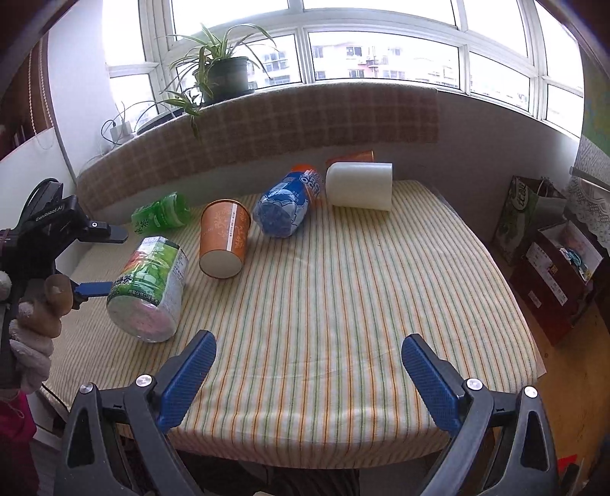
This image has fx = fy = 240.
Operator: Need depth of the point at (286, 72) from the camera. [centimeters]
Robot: 88.1 centimeters.
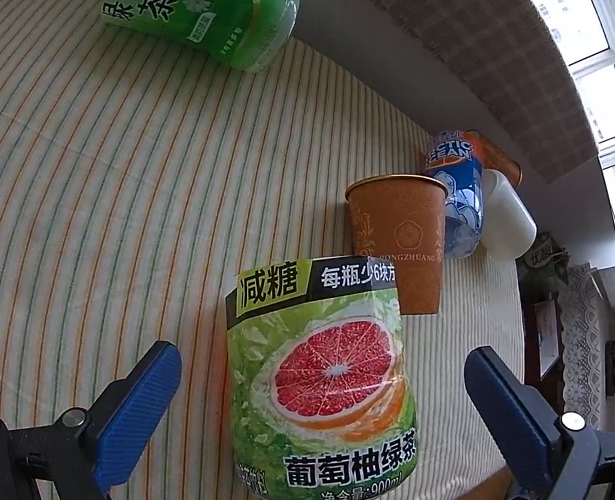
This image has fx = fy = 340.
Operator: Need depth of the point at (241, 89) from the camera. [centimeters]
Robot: 21.4 centimeters.
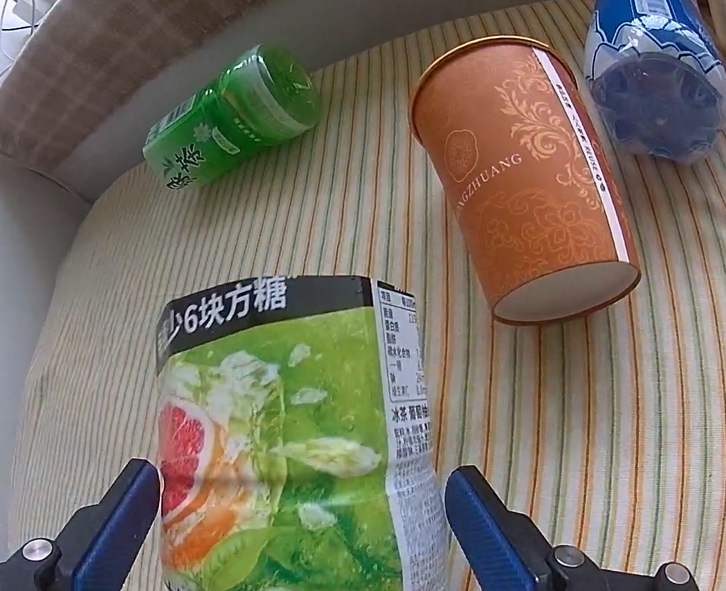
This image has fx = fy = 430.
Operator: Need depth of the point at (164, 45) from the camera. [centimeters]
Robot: 30.6 centimeters.
